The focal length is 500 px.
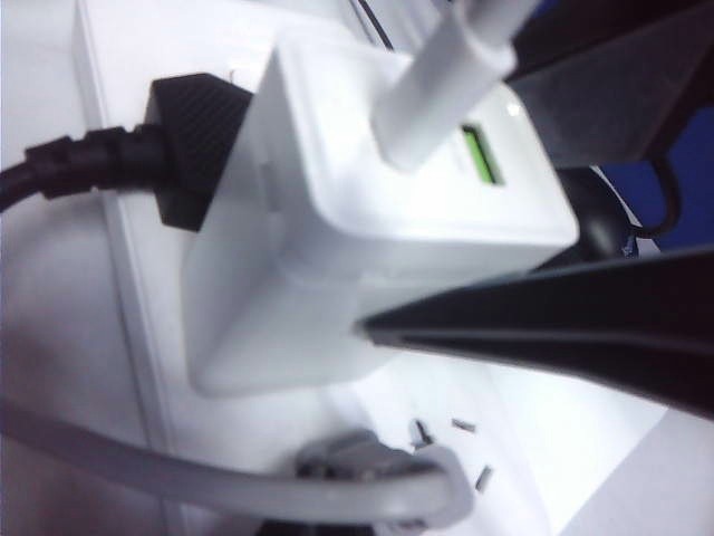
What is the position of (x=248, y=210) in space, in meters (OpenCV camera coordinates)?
(-0.018, -0.009, 0.077)

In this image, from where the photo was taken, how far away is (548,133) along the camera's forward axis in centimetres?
11.8

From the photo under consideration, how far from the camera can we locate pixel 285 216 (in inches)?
2.54

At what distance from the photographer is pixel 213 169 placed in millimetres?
115

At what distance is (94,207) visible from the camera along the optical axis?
0.126 metres

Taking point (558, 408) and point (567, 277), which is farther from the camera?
point (558, 408)

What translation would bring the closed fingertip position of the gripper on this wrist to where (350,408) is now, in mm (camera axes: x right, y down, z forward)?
(5, -2, 35)

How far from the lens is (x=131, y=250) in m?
0.116

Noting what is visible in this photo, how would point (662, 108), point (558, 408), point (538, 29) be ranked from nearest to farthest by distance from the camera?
point (538, 29)
point (662, 108)
point (558, 408)

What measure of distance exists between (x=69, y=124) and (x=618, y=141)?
141 mm

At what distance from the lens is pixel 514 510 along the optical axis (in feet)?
0.476

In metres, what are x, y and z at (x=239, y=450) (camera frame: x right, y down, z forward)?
(-0.028, 0.040, 0.112)

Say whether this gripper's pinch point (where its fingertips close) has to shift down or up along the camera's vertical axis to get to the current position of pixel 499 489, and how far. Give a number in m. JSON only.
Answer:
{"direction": "down", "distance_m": 0.025}

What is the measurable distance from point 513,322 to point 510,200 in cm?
1.8

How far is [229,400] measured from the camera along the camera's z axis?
114 millimetres

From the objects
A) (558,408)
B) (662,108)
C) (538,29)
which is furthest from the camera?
(558,408)

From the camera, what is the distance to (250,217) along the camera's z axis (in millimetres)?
77

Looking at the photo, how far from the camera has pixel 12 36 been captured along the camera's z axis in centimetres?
13.5

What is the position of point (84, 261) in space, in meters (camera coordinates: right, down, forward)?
(-0.066, -0.002, 0.119)

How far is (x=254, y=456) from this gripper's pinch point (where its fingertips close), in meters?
0.024

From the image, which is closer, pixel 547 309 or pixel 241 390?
pixel 547 309

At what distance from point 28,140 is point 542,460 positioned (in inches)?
7.31

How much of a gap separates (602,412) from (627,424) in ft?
0.054

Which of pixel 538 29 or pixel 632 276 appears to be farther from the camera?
pixel 538 29

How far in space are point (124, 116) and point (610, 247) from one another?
179 mm

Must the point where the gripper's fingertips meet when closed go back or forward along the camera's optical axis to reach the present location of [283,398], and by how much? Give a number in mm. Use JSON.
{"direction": "forward", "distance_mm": 27}

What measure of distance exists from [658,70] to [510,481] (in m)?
0.113
